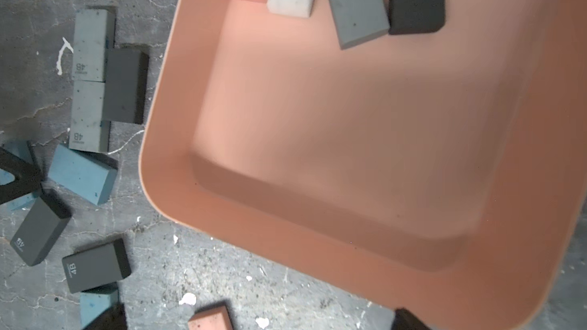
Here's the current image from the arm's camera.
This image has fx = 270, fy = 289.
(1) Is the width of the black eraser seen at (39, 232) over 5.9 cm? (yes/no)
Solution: no
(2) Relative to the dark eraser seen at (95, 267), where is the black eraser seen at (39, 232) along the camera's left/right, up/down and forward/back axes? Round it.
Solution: left by 5 cm, up by 2 cm, forward by 1 cm
